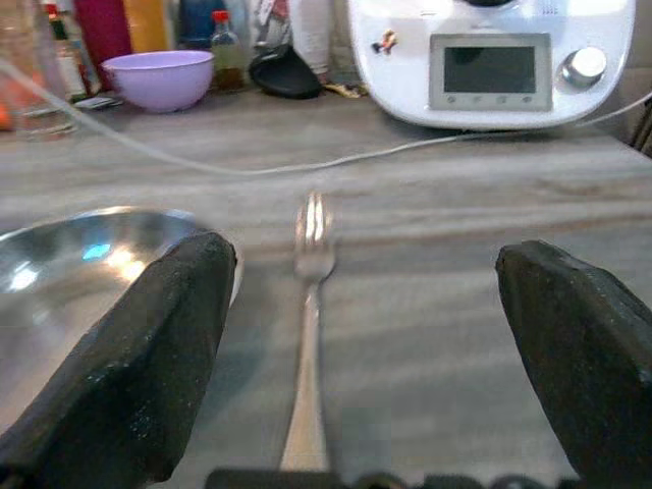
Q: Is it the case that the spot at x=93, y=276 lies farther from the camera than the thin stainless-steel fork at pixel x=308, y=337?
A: yes
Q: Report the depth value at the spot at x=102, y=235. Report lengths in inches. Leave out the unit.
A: 9.5
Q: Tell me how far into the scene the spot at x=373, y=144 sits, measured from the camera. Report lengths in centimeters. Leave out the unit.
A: 43.7
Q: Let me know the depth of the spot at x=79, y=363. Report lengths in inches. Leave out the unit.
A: 2.3
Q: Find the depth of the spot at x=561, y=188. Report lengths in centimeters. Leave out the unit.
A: 33.4
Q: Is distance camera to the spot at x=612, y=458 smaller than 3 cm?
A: no
